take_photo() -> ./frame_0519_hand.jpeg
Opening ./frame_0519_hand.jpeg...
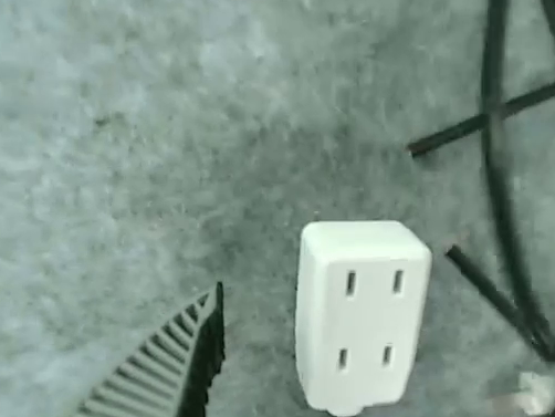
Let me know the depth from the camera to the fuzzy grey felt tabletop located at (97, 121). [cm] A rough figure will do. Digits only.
13
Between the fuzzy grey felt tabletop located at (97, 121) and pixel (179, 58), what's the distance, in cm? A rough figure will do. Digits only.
3
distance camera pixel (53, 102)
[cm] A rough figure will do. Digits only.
13
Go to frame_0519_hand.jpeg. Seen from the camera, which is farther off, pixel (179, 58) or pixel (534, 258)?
pixel (534, 258)
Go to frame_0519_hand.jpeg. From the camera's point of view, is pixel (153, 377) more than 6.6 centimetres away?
Yes.
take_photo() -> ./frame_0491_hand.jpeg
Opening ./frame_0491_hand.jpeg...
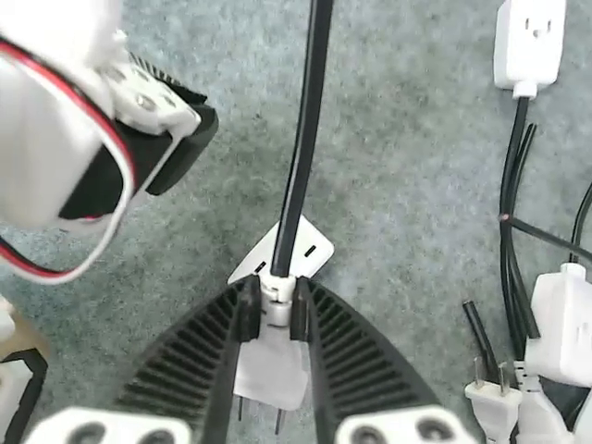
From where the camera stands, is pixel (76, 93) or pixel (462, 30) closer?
pixel (76, 93)
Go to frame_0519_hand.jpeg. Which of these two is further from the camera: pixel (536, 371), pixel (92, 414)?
pixel (536, 371)
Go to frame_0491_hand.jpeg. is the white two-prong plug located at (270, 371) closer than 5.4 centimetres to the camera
No.
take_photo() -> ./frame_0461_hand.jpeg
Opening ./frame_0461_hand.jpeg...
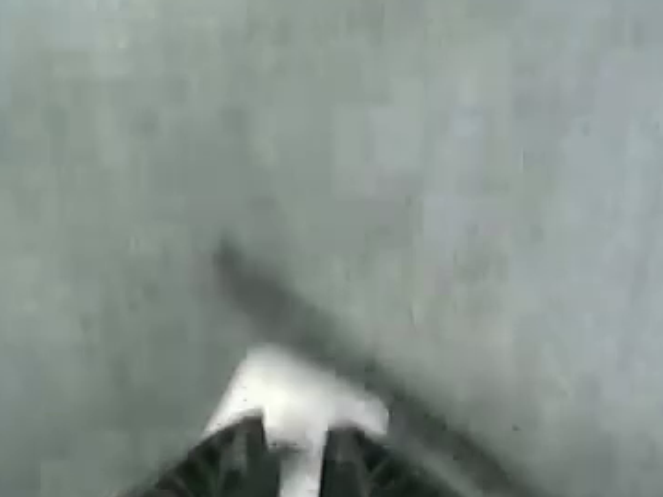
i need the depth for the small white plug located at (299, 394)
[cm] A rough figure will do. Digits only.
17
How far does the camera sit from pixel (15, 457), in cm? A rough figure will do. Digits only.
17
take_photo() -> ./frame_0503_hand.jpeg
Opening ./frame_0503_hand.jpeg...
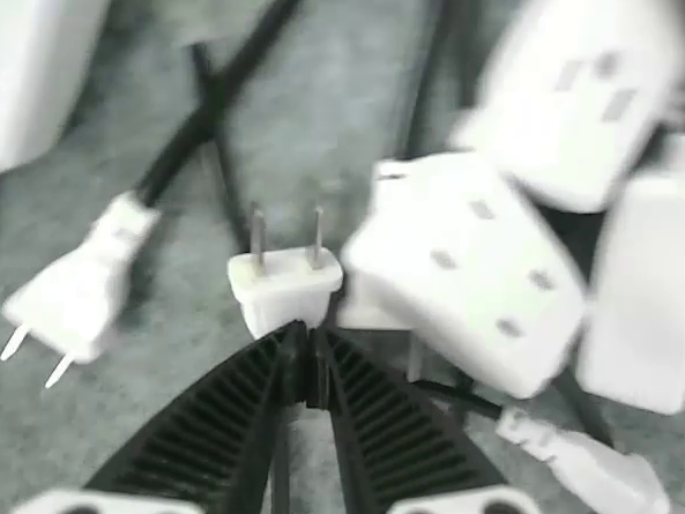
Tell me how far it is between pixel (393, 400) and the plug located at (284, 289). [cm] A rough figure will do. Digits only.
3
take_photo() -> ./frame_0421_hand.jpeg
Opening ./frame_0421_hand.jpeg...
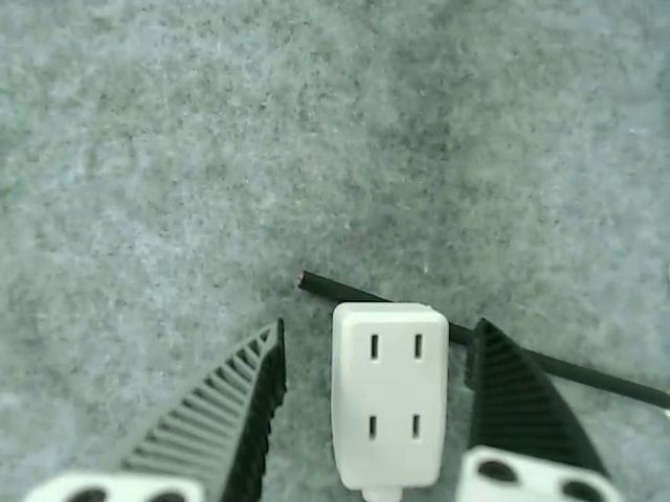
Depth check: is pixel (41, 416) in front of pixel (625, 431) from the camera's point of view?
Yes.
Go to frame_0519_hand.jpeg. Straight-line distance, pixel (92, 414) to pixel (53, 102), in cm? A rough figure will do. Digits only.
8
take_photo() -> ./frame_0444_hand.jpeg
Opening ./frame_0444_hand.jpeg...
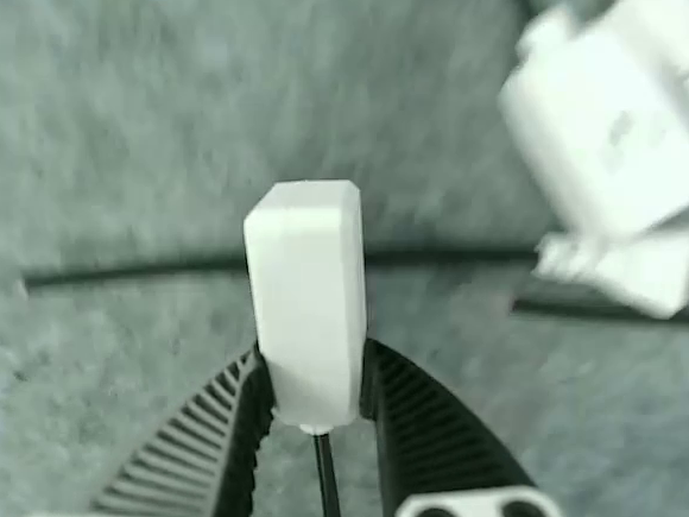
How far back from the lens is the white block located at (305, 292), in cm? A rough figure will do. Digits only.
11
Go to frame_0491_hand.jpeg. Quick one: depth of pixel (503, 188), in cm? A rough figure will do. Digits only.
23
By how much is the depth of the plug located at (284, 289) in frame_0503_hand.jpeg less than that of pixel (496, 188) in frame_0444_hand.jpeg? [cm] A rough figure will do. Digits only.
3
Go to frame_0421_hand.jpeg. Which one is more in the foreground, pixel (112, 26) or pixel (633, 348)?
pixel (112, 26)
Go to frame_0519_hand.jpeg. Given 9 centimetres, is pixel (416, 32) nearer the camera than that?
No.
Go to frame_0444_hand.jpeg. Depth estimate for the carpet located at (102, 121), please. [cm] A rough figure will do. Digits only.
13
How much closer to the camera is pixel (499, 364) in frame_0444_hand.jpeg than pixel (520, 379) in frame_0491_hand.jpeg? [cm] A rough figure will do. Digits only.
6
